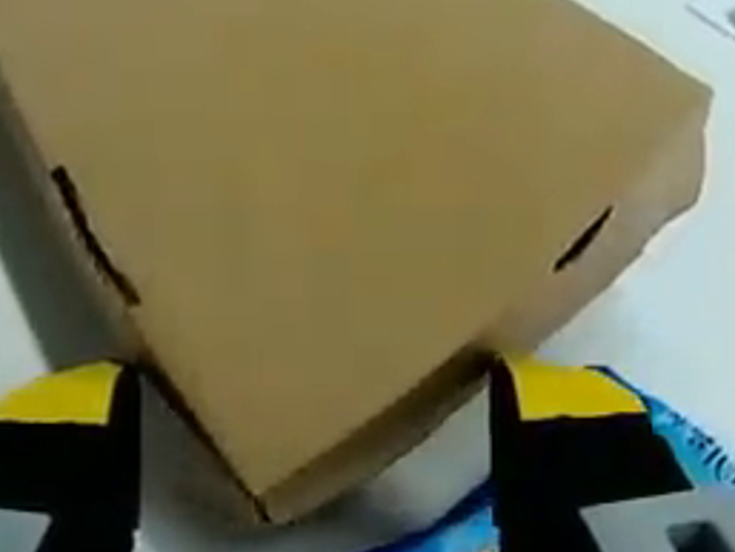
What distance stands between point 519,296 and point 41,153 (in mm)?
105

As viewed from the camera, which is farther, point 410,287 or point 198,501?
point 198,501

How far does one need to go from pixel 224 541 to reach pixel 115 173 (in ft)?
0.374

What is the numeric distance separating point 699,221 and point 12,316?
27.9 cm

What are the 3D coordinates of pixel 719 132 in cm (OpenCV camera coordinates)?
(18.3, -6.1, 26.8)

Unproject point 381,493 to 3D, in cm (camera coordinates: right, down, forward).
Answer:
(0.5, 6.8, 17.8)

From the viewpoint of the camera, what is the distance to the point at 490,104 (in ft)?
0.440

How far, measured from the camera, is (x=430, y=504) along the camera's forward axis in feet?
0.583

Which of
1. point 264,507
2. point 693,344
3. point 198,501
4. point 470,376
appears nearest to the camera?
point 264,507

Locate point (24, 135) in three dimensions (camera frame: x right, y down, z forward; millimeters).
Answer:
(-86, -31, 131)

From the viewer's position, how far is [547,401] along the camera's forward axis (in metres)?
0.098

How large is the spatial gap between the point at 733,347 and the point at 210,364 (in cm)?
20.3

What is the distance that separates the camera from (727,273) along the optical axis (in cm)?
22.5

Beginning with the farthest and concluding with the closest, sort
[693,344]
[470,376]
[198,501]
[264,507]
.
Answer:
[693,344], [198,501], [470,376], [264,507]

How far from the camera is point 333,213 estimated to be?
11.6cm

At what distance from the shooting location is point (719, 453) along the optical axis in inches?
5.92

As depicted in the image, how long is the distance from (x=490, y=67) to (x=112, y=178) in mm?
93

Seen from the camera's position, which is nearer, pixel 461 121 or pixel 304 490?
pixel 304 490

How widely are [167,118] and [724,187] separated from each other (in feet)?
0.813

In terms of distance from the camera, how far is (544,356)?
205 mm

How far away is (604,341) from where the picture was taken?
8.22 inches

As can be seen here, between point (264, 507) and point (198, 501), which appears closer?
point (264, 507)

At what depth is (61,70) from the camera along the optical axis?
133 millimetres
